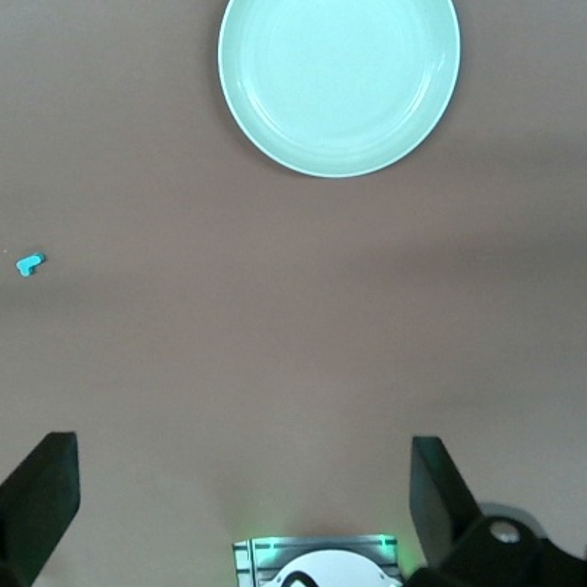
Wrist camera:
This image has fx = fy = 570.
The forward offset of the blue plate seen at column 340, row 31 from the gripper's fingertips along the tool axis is 13.3 in.
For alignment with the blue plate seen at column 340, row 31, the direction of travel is right.
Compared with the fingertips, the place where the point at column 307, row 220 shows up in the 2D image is higher.
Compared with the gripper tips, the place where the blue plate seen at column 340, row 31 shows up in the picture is higher.
